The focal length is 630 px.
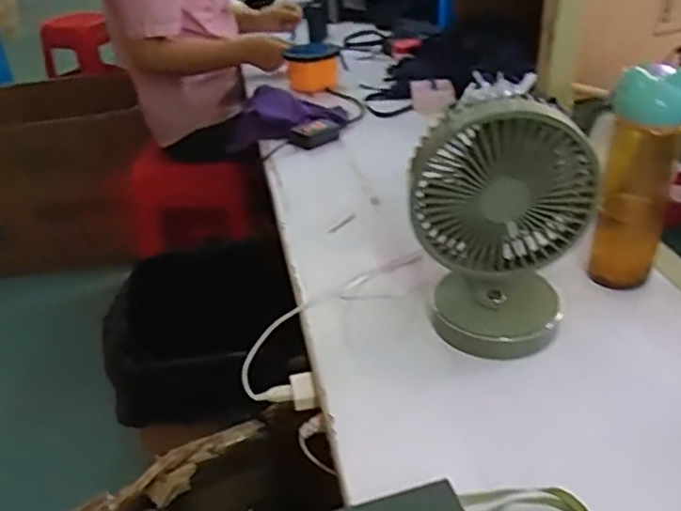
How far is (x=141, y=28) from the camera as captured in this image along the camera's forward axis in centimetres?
137.7

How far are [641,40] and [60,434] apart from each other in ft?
5.863

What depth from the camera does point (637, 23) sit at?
1112 mm

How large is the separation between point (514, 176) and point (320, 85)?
0.863 meters

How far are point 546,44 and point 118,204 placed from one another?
115.8 cm

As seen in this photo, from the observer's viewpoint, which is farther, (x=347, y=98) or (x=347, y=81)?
(x=347, y=81)

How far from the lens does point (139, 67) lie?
4.636 feet

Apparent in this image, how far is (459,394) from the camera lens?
0.575m

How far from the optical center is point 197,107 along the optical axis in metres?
1.533

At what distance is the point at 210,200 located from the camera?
1671mm

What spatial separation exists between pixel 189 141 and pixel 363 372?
1128 mm

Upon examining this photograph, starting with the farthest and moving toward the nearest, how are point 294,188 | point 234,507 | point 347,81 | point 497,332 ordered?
point 347,81, point 234,507, point 294,188, point 497,332

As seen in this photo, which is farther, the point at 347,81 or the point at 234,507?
the point at 347,81

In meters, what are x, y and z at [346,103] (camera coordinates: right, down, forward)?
(0.012, -0.289, 1.206)

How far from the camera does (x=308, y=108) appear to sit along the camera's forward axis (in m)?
1.144

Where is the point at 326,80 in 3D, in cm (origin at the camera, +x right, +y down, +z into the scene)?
(-2.9, -37.2, 134.2)

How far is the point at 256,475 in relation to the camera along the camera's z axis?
1.040m

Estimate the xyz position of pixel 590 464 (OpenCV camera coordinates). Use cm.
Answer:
(20.8, 17.4, 52.7)

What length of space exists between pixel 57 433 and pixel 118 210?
71.9cm

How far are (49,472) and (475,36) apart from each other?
1680 millimetres

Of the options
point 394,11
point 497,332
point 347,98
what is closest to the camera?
point 497,332

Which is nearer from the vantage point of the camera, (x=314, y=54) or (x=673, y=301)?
(x=673, y=301)

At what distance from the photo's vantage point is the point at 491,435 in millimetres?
544
